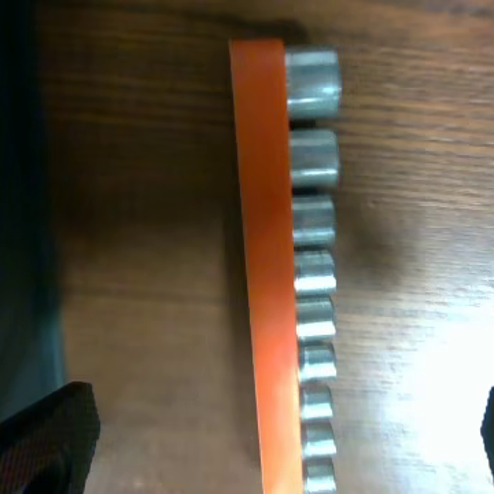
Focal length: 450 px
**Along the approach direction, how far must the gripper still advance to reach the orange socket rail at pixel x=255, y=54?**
2.4 cm

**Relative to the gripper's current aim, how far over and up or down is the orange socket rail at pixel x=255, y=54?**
0.7 cm to the left; 6.9 cm up

